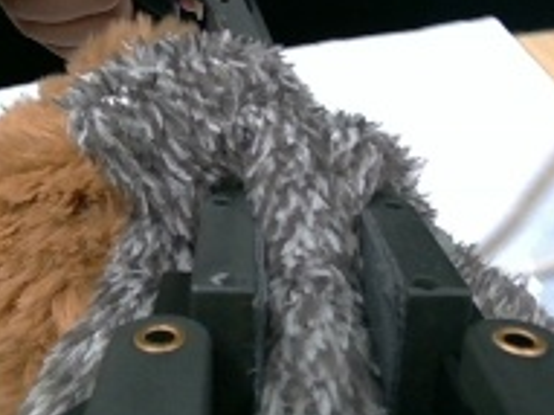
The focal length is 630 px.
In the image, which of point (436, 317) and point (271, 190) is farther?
point (271, 190)

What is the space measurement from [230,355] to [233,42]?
0.082m

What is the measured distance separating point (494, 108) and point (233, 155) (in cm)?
49.2

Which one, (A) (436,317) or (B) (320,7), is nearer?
(A) (436,317)

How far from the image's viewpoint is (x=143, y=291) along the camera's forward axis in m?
0.101

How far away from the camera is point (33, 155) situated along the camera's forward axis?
14.3 centimetres

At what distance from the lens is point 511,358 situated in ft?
0.233

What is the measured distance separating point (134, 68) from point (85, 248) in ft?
0.132

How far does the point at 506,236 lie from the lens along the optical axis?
351 mm

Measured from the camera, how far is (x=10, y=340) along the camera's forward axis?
130 millimetres

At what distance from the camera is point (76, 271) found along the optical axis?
13.3 cm

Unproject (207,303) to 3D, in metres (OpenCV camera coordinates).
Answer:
(-0.009, 0.012, 0.077)

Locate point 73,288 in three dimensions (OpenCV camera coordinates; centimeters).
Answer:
(-4.3, 1.7, 13.1)

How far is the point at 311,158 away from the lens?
110 millimetres

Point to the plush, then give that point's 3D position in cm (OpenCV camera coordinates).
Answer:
(1, 265), at (-6.1, 1.3, 13.6)

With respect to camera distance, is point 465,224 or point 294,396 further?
point 465,224

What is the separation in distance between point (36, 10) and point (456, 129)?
40.2 centimetres

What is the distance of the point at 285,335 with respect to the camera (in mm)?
84
